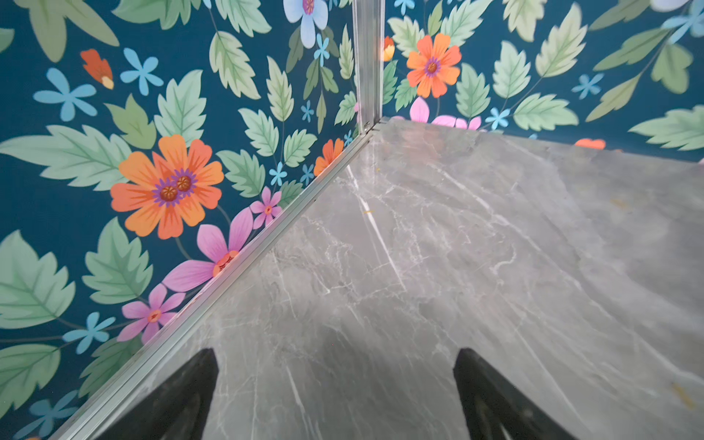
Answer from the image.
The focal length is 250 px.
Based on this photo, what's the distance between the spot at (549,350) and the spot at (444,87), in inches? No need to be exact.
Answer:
I'd say 15 inches.
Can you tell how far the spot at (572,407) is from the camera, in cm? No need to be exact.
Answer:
I'd say 15 centimetres.
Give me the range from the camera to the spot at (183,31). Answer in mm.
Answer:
Its depth is about 219 millimetres.
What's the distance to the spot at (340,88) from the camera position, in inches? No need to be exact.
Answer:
Roughly 17 inches from the viewpoint.
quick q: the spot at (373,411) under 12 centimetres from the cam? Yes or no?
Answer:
no
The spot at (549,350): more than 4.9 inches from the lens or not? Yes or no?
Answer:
yes
